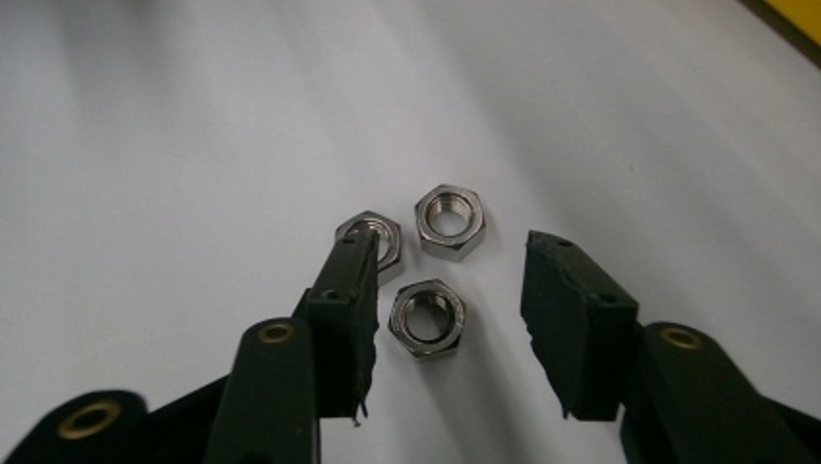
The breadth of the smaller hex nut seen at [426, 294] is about 24mm.
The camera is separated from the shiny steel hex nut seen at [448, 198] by 137mm.
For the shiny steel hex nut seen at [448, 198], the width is 21mm.
